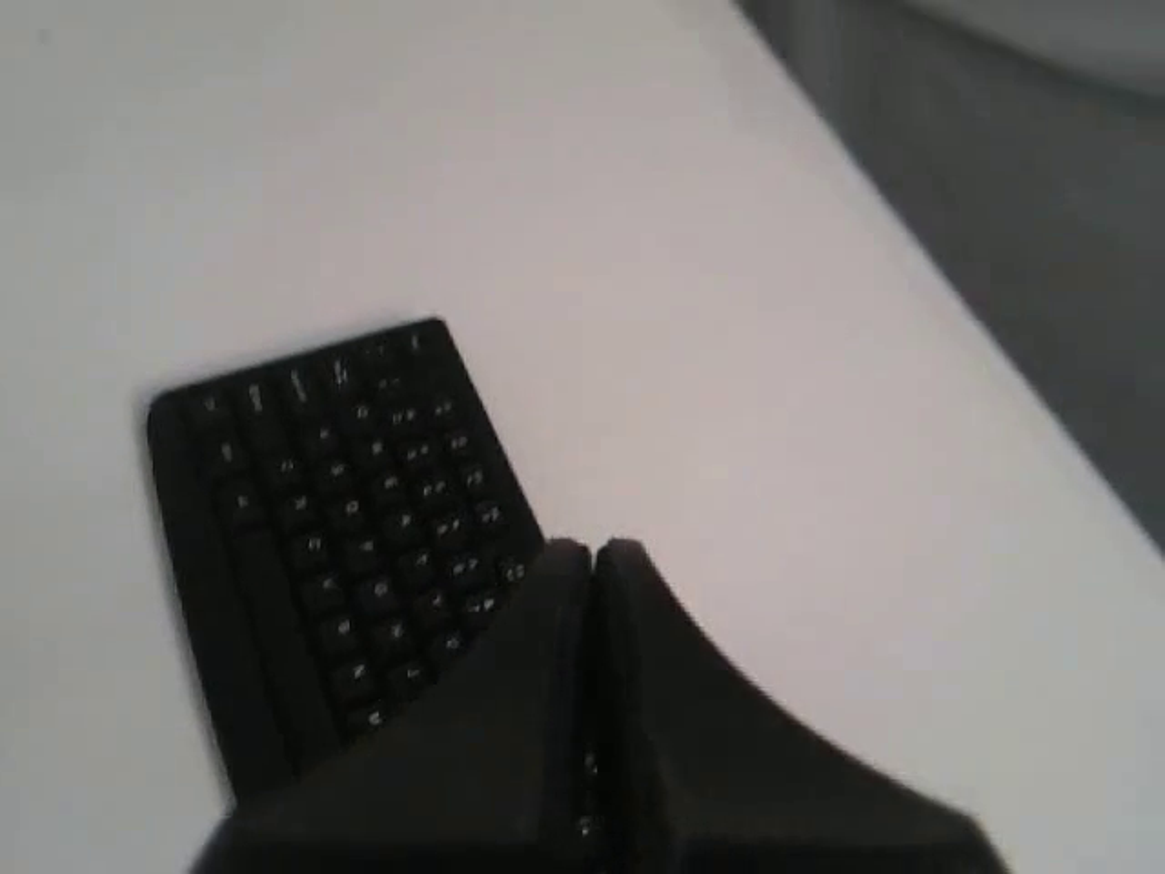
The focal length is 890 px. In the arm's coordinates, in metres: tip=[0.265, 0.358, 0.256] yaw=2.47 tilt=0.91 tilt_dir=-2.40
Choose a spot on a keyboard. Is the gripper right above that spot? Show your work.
Keyboard: at (344, 528)
Spot straight below the gripper: (423, 842)
Offset right in the picture ~ -0.047 m
Offset up in the picture ~ 0.119 m
Picture right, in the arm's axes = (cos(yaw), sin(yaw)) = (cos(2.47), sin(2.47)) = (-0.783, 0.622)
Picture up, in the arm's axes = (-sin(yaw), cos(yaw)) = (-0.622, -0.783)
Move = offset right * picture right + offset up * picture up = -0.047 * (-0.783, 0.622) + 0.119 * (-0.622, -0.783) = (-0.037, -0.122) m
Target = tip + move = (0.265, 0.358) + (-0.037, -0.122) = (0.228, 0.236) m
Length of the move = sqrt((-0.037)**2 + (-0.122)**2) = 0.127 m
Lined up (within 0.02 m)? 0.127 >= 0.02, so no
